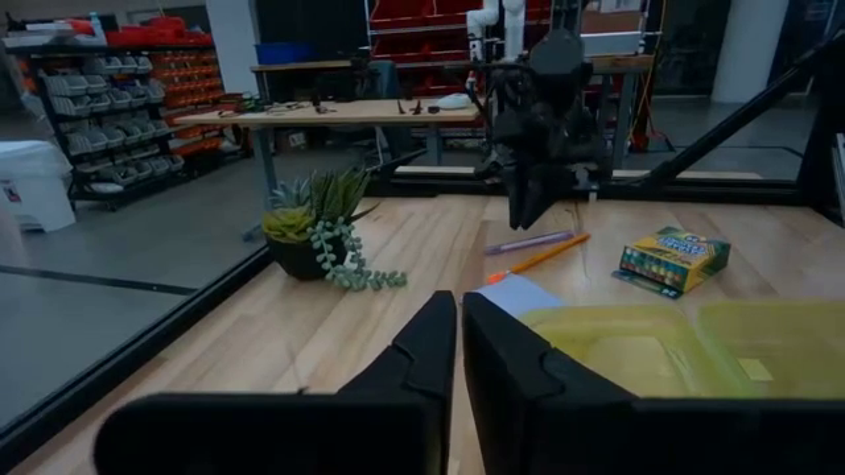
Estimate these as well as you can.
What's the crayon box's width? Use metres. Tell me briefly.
It measures about 0.104 m.
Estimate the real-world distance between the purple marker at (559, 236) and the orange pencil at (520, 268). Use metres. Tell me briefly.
They're about 0.114 m apart.
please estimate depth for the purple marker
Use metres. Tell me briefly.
Maybe 0.589 m.
